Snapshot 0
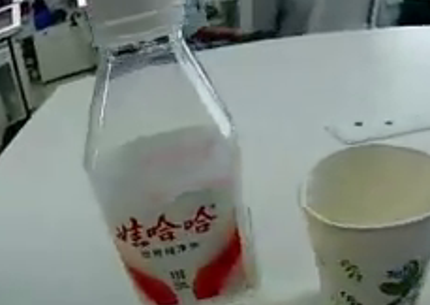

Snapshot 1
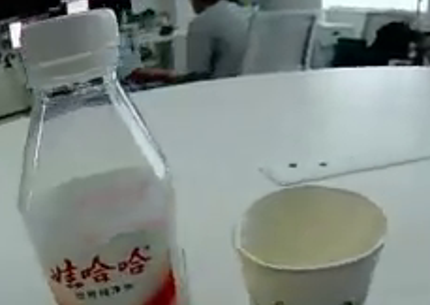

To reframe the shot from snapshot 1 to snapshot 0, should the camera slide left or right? Left
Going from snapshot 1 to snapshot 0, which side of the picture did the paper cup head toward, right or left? Right
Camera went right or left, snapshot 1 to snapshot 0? Left
